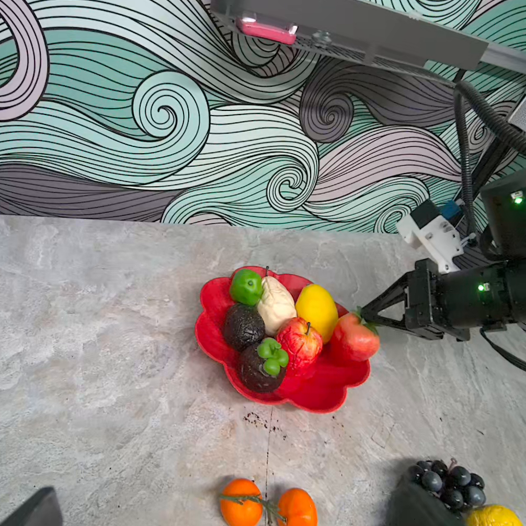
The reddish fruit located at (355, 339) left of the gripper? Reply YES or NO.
NO
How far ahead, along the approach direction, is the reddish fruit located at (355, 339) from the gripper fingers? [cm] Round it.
33 centimeters.
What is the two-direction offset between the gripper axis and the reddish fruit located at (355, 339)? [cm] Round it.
Right 17 centimeters / down 16 centimeters.
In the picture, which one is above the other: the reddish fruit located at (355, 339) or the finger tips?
The reddish fruit located at (355, 339).
